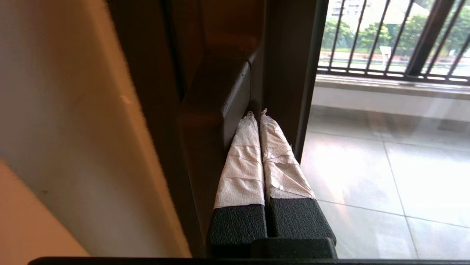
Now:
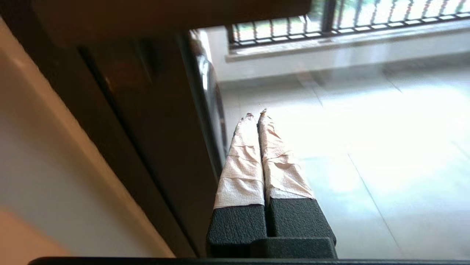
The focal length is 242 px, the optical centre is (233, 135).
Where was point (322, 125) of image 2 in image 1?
[382, 174]
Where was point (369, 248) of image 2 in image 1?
out of view
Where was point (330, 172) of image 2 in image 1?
[380, 230]
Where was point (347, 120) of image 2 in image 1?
[413, 177]
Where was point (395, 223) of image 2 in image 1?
out of view
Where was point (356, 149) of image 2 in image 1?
[417, 214]
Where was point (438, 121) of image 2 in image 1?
out of view
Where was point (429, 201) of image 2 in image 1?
out of view
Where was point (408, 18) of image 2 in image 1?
out of view
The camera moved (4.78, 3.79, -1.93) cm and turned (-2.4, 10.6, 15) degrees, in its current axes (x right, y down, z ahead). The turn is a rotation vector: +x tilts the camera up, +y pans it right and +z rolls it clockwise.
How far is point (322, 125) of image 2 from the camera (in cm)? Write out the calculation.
Match in image 1: (382, 174)
Lens distortion: small
With the camera's turn undone = (382, 174) rotated by (2.4, -10.6, -15) degrees = (329, 130)
Shift in x = 329 - 322 = 7 px, too small to triangulate
Estimated depth ~ 164.3 cm
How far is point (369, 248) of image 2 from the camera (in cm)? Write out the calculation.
Match in image 1: out of view, so can't triangulate
Estimated depth ~ 101.1 cm
